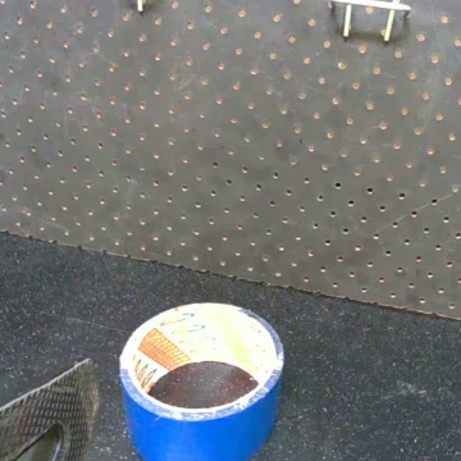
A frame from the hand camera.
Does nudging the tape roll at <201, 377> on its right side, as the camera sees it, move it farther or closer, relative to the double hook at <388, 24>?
Farther
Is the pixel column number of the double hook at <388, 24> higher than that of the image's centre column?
Yes
